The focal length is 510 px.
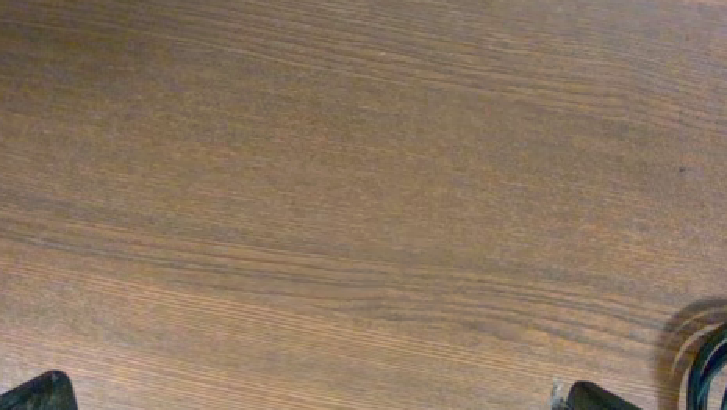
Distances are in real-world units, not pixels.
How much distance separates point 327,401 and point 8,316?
224 mm

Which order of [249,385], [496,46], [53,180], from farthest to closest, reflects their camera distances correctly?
[496,46] > [53,180] > [249,385]

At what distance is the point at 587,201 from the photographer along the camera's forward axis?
1.214 ft

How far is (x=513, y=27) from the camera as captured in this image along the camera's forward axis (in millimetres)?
400

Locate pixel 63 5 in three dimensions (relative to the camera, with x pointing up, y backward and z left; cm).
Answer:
(15.5, -38.3, 23.4)

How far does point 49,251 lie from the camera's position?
0.337 meters

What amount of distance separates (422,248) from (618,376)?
0.153 metres

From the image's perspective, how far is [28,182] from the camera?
0.348 metres

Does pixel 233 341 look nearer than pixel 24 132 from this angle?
Yes

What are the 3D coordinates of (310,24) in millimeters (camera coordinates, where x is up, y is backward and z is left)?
(138, -391, 41)

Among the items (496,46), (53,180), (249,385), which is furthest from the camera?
(496,46)

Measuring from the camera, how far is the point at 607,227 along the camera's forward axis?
0.366m

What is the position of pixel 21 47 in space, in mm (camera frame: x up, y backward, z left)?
(120, -372, 261)

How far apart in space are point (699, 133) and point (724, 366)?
165mm

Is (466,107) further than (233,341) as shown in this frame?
Yes

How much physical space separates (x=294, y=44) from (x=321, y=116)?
6.2 centimetres

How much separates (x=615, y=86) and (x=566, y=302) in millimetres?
167

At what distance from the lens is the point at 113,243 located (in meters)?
0.341

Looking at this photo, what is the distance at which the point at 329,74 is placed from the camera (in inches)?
15.02

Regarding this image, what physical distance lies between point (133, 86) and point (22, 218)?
12.3 cm

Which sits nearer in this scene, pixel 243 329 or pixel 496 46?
pixel 243 329

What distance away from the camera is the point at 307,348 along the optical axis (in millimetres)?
333

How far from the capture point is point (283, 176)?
36.1 cm
